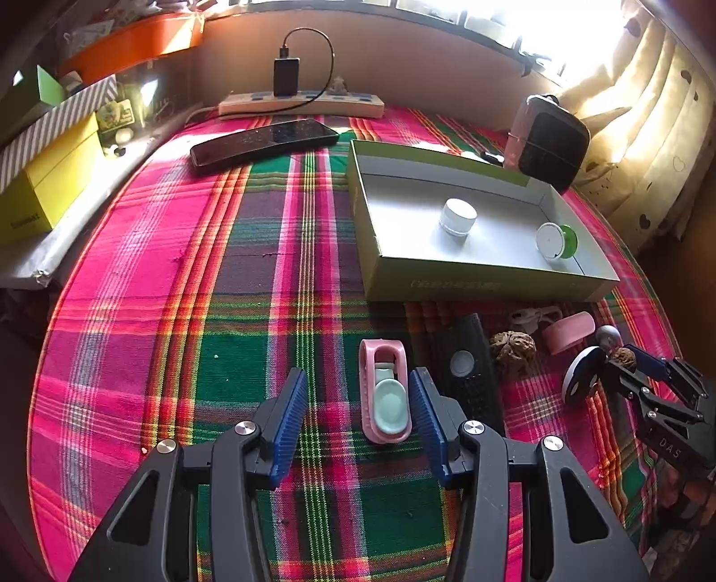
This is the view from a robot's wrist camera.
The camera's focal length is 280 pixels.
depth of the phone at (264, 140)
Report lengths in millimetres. The phone at (264, 140) sits about 242 millimetres away.
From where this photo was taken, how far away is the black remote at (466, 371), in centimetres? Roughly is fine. About 12 centimetres.
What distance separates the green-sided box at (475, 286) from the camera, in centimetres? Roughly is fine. Approximately 15 centimetres.
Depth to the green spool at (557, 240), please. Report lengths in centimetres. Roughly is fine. 19 centimetres, roughly.
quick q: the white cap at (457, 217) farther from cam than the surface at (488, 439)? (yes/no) Yes.
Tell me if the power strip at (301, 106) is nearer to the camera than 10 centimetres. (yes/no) No.
